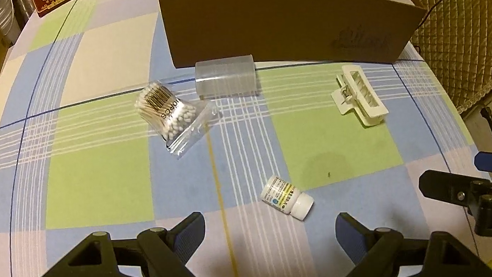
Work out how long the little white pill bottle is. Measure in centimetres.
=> 4.8 cm
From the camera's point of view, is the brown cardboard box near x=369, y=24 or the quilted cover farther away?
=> the quilted cover
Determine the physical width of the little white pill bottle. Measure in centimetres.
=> 2.6 cm
